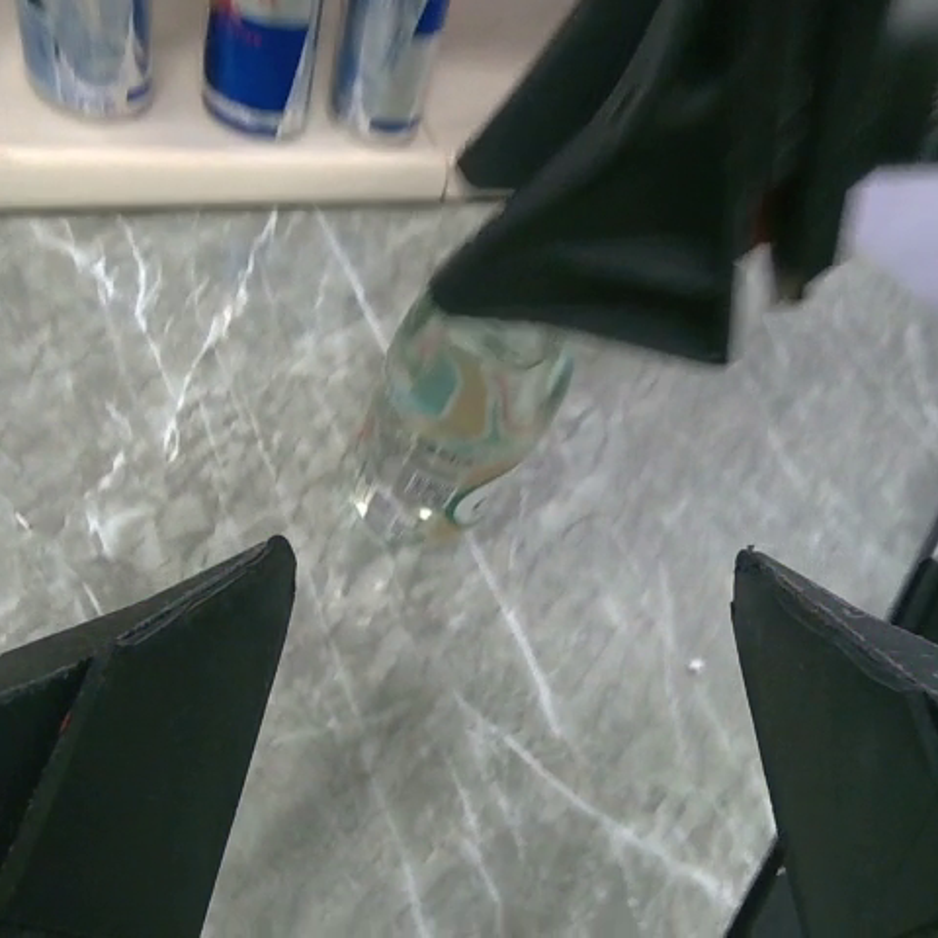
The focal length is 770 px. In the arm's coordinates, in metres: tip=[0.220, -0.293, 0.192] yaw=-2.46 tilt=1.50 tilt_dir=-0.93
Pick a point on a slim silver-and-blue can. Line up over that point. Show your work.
Slim silver-and-blue can: pixel (389, 49)
Spot straight below the gripper: (344, 771)
Gap right in the image ≈ -0.045 m (measured in the arm's xy plane; from this camera angle, the point appears right of the landing spot)
Gap up in the image ≈ 0.321 m
Image right, in the arm's axes = (cos(yaw), sin(yaw)) = (cos(-2.46), sin(-2.46)) = (-0.777, -0.630)
Image up, in the arm's axes = (-sin(yaw), cos(yaw)) = (0.630, -0.777)
Move = gap right × image right + gap up × image up = -0.045 × (-0.777, -0.630) + 0.321 × (0.630, -0.777) = (0.237, -0.221) m
Goal = tip + move = (0.220, -0.293) + (0.237, -0.221) = (0.457, -0.514) m
Length of the move = √(0.237² + (-0.221)²) = 0.324 m
Lined up before the move (within 0.02 m)? 0.324 ≥ 0.02, so no
